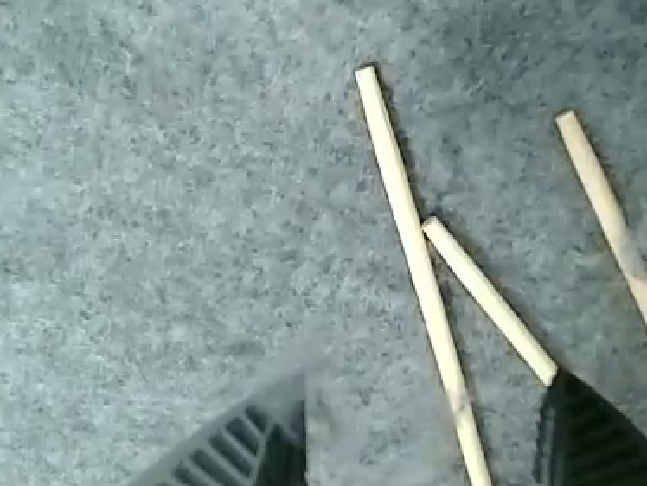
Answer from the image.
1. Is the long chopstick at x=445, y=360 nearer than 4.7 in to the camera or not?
No.
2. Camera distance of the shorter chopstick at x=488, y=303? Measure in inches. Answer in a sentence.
The distance between the lens and the shorter chopstick at x=488, y=303 is 7.6 in.
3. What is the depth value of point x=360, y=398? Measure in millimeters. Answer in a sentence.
The range from the camera to point x=360, y=398 is 210 mm.
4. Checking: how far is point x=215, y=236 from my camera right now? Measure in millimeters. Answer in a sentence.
Seen from the camera, point x=215, y=236 lies at a depth of 194 mm.
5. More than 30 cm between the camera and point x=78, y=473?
No.
